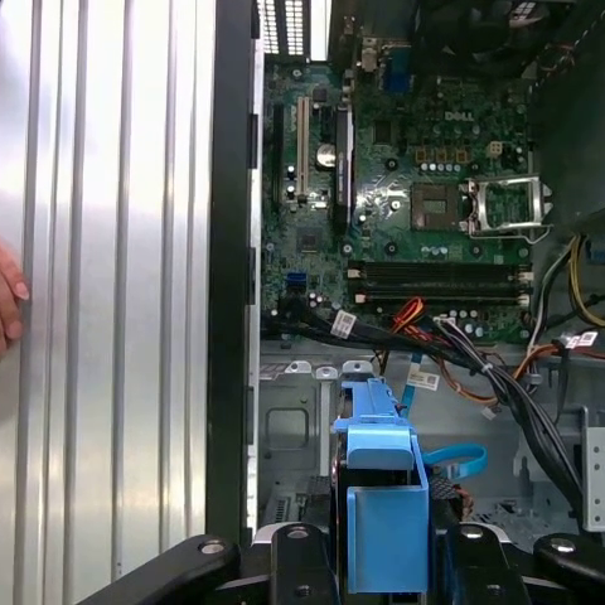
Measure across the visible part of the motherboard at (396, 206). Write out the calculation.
True span ≈ 21.2 cm
Edge pixels: (389, 320), (405, 79)
Span in the image = sqrt((405 - 389)^2 + (320 - 79)^2) = 242 px
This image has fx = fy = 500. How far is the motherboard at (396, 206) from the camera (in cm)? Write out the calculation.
Distance from the camera = focal length * true span / span in the image = 500 * 21.2 / 242 = 43.8 cm
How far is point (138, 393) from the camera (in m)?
0.432
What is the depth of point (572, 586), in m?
0.101
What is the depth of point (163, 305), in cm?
43.7
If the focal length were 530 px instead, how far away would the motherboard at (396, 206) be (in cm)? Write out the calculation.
Distance from the camera = focal length * true span / span in the image = 530 * 21.2 / 242 = 46.4 cm
